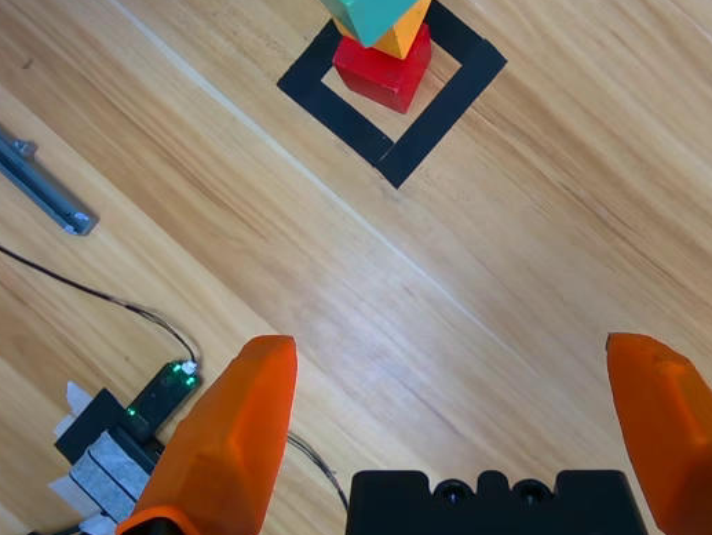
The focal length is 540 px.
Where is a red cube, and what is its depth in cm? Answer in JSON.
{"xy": [378, 76], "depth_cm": 29.3}
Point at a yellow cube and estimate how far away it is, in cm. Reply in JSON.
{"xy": [398, 39], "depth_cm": 26.4}
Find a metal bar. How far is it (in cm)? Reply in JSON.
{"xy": [47, 190], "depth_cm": 34.0}
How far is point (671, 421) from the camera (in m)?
0.112
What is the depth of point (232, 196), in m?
0.346
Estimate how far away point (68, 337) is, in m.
0.361
